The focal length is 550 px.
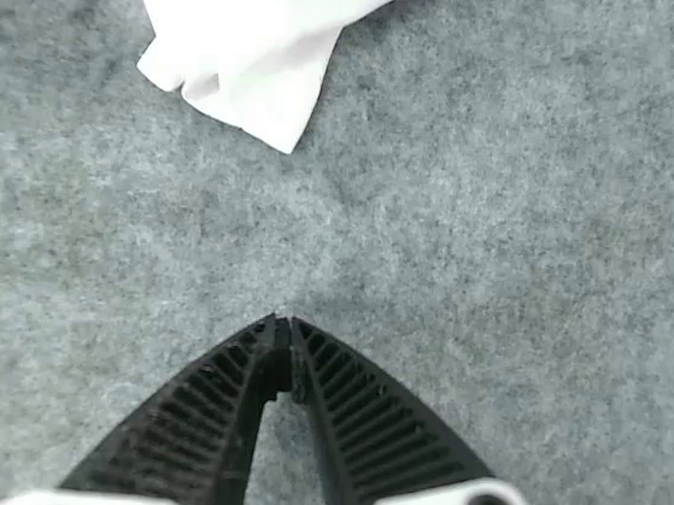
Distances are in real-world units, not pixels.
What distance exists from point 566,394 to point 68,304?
11.8 centimetres

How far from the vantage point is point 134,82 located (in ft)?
0.412

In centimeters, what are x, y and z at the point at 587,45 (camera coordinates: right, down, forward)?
(6.3, -5.2, 13.9)

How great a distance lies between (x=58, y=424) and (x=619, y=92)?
0.506ft

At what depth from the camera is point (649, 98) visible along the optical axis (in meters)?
0.140

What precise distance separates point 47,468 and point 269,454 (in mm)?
49

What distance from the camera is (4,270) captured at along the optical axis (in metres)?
0.119

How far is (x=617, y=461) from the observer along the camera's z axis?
0.446 ft

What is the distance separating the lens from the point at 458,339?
13.2 centimetres

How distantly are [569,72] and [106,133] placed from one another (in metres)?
0.112

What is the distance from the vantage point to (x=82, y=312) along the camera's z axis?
121mm

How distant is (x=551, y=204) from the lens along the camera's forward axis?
0.136m

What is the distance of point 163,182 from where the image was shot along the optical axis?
0.406ft

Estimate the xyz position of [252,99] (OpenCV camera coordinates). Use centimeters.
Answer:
(-1.9, -3.5, 12.6)

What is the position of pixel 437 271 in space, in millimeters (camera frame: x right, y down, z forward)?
(24, 5, 132)

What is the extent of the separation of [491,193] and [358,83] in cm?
4.2

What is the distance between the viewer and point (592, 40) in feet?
0.457
